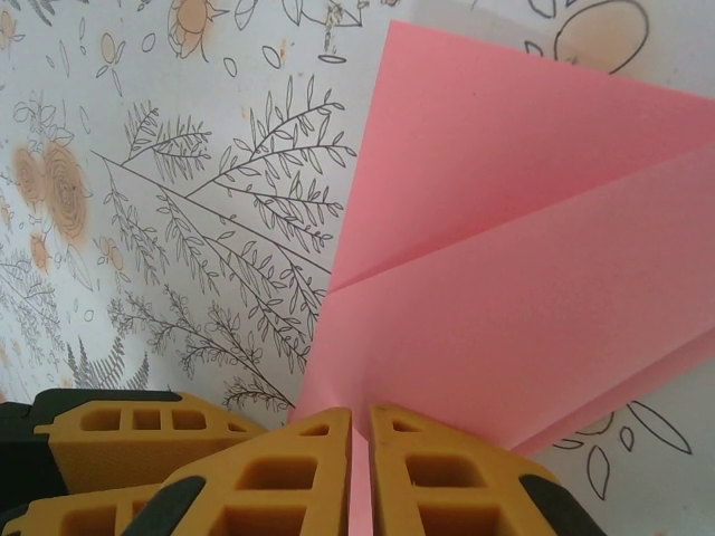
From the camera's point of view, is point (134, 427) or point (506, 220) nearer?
point (506, 220)

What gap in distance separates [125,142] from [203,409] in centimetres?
9.7

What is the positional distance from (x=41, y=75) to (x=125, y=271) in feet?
0.304

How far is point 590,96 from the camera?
0.067 m

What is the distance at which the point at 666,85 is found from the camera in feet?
0.205

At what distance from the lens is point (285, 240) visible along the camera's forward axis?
116mm

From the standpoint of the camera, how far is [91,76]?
0.159 m

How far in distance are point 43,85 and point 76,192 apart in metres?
0.047

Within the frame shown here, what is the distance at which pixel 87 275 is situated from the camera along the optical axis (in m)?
0.199

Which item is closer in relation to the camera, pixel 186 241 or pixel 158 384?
pixel 186 241

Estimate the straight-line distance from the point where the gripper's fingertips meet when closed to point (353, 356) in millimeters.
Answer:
18

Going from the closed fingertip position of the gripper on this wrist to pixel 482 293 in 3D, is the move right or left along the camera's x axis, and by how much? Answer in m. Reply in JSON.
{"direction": "right", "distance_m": 0.023}

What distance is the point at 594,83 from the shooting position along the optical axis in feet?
0.219

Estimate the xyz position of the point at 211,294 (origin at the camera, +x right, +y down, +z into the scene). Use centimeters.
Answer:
(-4.7, 0.9, 14.2)

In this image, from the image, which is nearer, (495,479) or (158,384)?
(495,479)

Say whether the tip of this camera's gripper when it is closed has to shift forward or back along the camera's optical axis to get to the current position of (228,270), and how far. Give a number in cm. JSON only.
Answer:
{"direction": "forward", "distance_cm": 4.0}

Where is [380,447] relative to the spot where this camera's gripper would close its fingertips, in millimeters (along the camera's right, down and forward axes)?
(3, -4, -20)

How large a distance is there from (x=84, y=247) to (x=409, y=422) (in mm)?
177

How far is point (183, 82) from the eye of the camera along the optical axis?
0.128 meters

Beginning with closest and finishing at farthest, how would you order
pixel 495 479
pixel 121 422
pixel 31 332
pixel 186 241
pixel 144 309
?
pixel 495 479, pixel 121 422, pixel 186 241, pixel 144 309, pixel 31 332

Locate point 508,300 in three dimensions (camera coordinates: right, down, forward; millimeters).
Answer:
(27, 6, 79)

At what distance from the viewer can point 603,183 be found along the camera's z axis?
68 millimetres

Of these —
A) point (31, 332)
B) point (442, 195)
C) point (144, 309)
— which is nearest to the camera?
point (442, 195)

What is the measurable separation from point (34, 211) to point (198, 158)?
0.149 m

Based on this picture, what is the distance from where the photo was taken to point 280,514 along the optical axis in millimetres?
60

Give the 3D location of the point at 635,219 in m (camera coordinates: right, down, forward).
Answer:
(0.042, -0.007, 0.066)

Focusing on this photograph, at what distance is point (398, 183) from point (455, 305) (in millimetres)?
27
